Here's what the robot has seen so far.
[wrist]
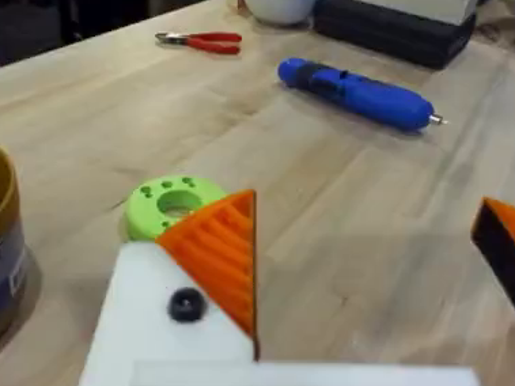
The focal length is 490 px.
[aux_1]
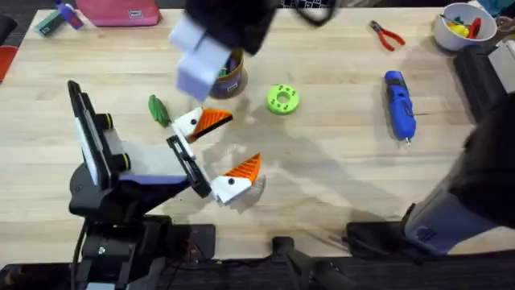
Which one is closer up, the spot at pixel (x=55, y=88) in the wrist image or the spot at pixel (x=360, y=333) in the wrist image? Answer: It's the spot at pixel (x=360, y=333) in the wrist image.
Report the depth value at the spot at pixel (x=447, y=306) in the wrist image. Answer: Approximately 14.9 in.
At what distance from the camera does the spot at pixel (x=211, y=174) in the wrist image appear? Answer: Close to 19.1 in.
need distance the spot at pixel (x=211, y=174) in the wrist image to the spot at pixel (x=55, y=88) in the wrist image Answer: 10.0 in or so.
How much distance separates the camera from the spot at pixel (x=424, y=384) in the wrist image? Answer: About 3.9 in from the camera.
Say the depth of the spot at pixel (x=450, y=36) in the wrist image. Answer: About 28.9 in.
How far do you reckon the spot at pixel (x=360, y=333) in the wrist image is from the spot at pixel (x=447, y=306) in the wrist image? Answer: Approximately 3.1 in.
